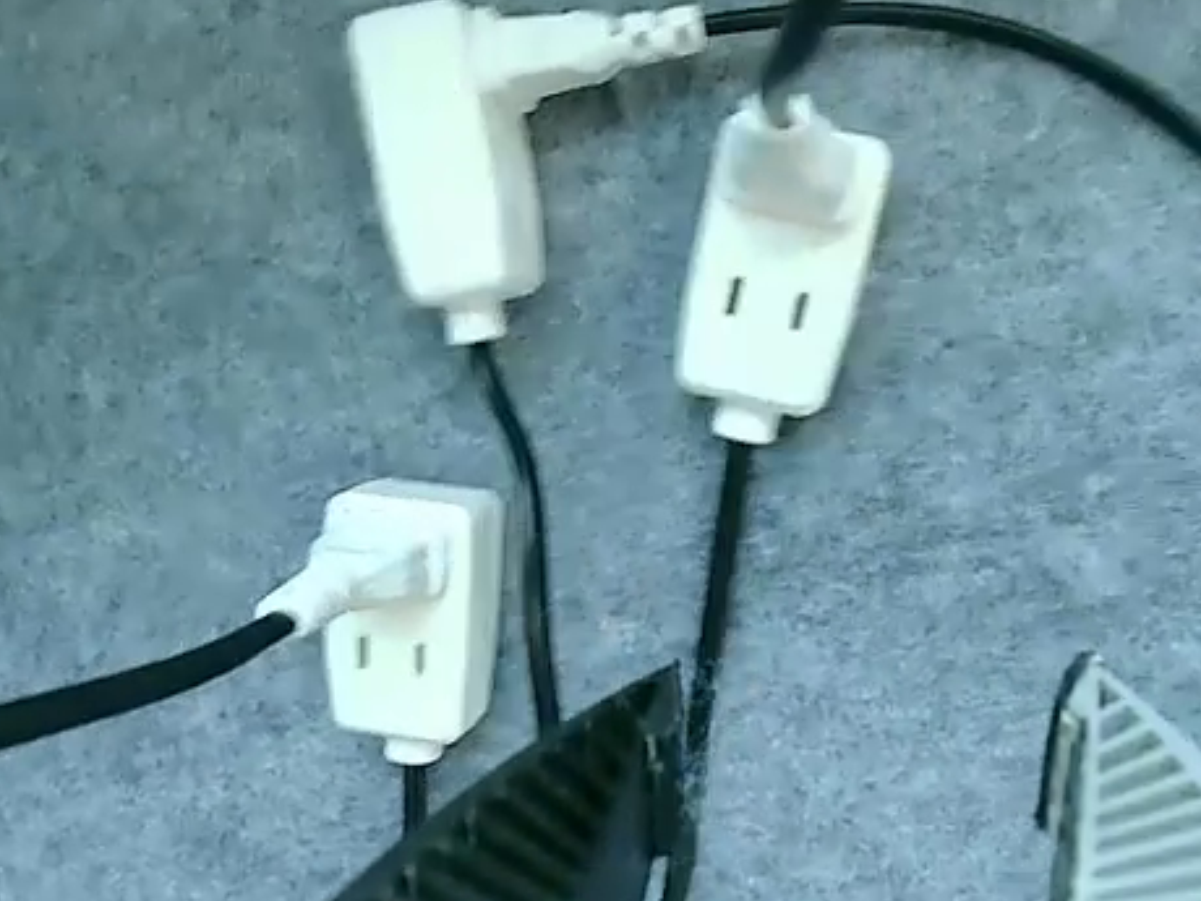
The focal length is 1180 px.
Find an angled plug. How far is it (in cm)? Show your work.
Pixel: (445, 155)
Endpoints: (526, 16), (526, 293)
Size in pixels = 293 - 16 = 277 px
Real size ≈ 4.5 cm
Depth = focal length × real size / size in pixels = 1180 × 4.5 / 277 = 19.2 cm
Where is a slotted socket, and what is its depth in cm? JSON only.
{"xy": [784, 259], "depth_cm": 20.0}
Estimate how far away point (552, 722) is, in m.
0.242
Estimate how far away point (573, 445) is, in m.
0.232
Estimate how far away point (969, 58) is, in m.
0.208
